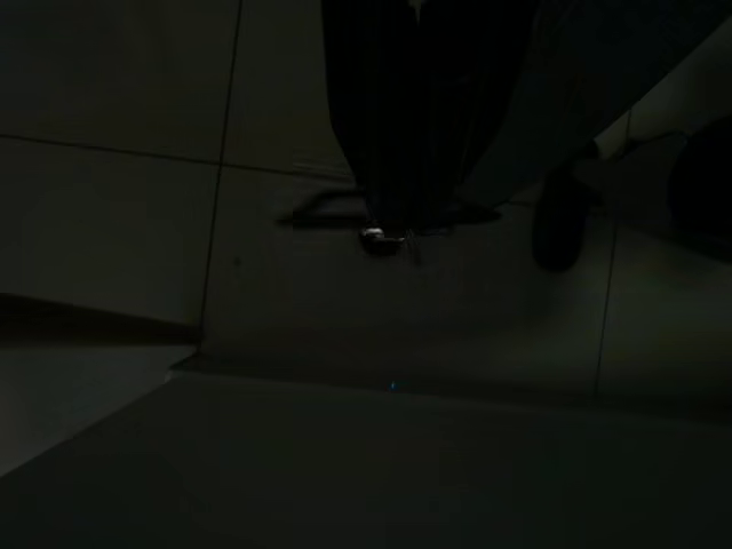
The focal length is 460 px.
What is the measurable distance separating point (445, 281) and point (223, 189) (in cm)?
33.5

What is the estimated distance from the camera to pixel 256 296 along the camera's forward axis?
63.4cm

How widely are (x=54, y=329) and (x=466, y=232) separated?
1.601 ft

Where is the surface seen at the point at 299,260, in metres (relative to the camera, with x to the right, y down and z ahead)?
(-0.092, -0.030, 0.634)

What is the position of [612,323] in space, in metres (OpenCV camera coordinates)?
(0.363, 0.061, 0.656)

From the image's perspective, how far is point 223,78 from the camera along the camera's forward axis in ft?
2.029

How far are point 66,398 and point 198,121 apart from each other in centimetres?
41.1

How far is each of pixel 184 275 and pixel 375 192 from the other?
1.943ft

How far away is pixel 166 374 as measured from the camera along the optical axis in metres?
0.549

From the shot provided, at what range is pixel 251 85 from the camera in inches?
24.46

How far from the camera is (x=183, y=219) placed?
620 mm

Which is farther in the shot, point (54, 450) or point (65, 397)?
point (65, 397)

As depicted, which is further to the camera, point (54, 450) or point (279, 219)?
point (279, 219)

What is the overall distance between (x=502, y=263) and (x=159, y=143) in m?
0.504

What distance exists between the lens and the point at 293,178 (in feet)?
2.053

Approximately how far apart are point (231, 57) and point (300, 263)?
297 millimetres

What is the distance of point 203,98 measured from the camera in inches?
24.36

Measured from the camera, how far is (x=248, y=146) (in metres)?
0.623

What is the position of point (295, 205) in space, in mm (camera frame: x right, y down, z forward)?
(-96, -106, 628)

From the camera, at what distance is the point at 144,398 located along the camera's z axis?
43.2 centimetres
